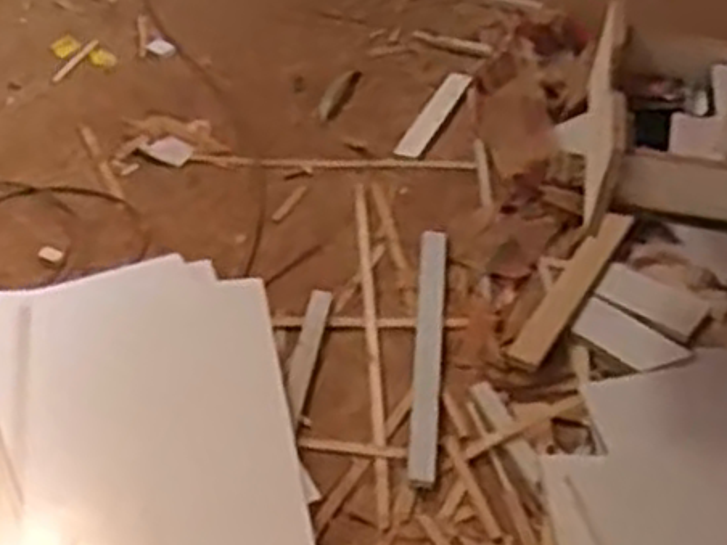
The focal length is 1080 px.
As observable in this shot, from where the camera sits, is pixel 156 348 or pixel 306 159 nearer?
pixel 156 348

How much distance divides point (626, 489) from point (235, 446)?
0.54 m

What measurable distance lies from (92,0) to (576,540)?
66.25 inches

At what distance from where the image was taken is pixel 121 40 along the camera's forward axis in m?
2.34

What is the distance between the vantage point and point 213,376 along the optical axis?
4.765ft

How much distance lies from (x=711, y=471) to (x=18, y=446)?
92.6cm

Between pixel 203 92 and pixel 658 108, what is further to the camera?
pixel 203 92

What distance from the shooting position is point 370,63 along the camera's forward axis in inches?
91.16

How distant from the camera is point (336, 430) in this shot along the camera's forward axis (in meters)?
1.61

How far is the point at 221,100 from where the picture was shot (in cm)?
223.6

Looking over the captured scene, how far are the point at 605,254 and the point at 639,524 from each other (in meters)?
0.53

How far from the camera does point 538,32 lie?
86.54 inches

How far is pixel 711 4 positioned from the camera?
6.955 feet

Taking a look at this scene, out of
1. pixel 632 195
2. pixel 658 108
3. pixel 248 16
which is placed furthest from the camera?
pixel 248 16

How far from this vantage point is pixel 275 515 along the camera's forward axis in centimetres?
135.2

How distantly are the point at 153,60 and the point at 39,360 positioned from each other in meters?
0.98

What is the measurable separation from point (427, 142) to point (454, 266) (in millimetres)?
363

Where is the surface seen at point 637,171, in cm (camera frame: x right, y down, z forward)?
(34.0, -12.6, 136.6)

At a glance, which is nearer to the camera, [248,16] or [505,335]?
[505,335]

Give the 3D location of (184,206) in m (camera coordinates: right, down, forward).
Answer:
(-0.333, -0.122, 1.998)

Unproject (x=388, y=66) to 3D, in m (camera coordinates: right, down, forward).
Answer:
(0.052, -0.435, 2.295)

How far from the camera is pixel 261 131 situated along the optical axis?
216.4 cm

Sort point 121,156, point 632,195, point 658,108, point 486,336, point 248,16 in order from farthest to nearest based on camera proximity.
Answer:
point 248,16, point 121,156, point 486,336, point 658,108, point 632,195
